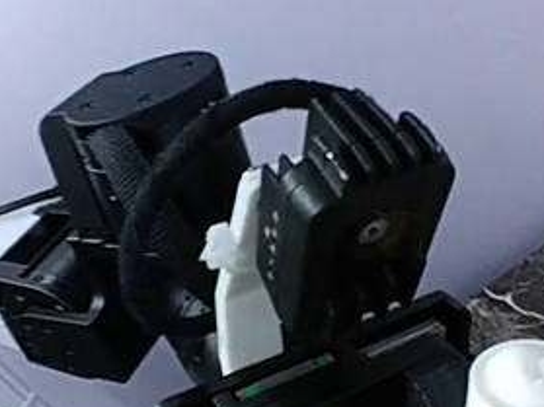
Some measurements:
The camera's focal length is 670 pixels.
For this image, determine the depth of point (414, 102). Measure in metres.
0.682 metres.
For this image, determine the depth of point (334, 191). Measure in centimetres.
Close to 12.3 centimetres.
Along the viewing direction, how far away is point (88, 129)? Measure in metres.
Roughly 0.210 metres.
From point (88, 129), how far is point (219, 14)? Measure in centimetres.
The distance is about 43.7 centimetres.
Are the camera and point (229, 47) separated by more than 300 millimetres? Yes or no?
Yes.
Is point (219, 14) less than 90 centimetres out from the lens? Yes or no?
Yes.
